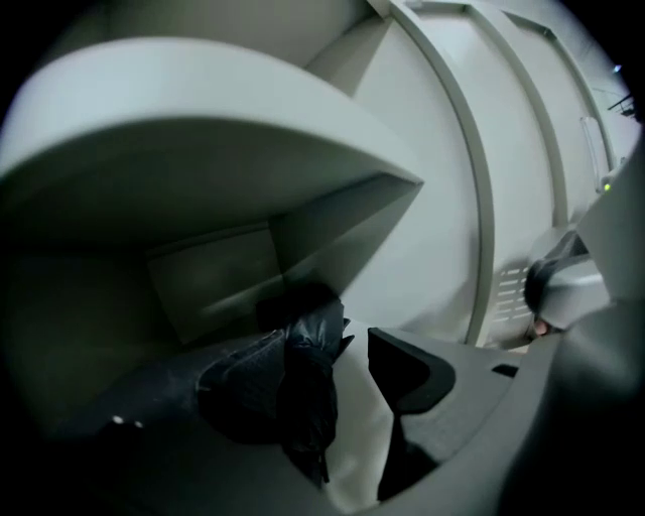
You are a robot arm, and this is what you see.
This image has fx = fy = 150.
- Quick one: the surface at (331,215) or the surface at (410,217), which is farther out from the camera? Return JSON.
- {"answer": "surface at (331,215)"}
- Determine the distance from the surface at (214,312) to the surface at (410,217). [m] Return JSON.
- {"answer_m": 0.405}
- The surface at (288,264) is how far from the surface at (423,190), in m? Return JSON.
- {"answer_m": 0.298}
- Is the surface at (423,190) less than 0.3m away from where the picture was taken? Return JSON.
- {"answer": true}
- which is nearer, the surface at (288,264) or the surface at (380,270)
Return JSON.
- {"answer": "surface at (380,270)"}
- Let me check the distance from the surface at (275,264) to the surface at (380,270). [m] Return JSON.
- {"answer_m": 0.287}
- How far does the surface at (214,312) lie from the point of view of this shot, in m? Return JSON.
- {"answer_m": 0.290}
